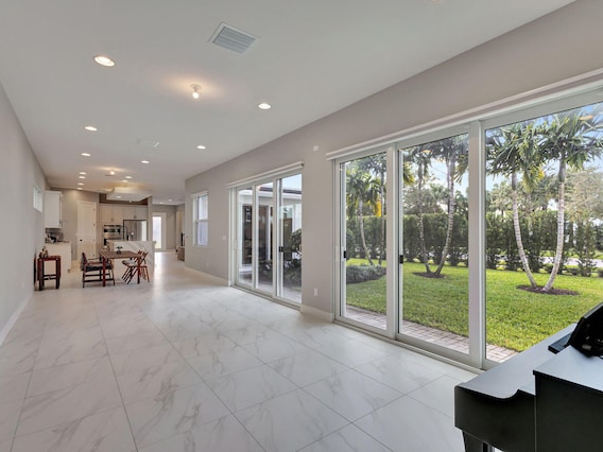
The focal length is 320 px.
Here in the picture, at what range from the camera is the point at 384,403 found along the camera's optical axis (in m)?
2.29

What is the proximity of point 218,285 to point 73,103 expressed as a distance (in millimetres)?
4399

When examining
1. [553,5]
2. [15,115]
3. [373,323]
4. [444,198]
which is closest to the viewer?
[553,5]

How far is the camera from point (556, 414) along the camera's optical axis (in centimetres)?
93

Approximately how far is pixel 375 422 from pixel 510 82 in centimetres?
281

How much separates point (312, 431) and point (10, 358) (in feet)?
10.3

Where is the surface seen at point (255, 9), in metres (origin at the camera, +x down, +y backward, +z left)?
(-1.60, -2.34, 0.34)

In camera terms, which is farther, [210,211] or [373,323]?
[210,211]

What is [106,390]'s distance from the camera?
255 centimetres

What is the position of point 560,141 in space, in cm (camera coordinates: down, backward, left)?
(-66, -238, -202)

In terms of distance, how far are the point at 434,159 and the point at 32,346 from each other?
4.76m

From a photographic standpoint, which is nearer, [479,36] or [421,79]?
[479,36]

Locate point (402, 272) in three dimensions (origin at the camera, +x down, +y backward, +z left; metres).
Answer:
(0.53, -3.55, -1.16)

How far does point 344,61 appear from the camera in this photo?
3.04 metres

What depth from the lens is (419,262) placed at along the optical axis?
11.1ft

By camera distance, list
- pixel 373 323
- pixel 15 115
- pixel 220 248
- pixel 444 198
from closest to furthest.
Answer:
pixel 444 198, pixel 373 323, pixel 15 115, pixel 220 248

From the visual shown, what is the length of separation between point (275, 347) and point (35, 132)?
5.47 m

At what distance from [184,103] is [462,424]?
4.37 meters

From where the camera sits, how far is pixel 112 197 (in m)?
12.9

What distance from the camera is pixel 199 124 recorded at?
16.3 feet

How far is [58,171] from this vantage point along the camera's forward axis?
8.88m

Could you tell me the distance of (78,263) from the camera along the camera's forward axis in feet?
39.9

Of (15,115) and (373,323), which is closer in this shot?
(373,323)
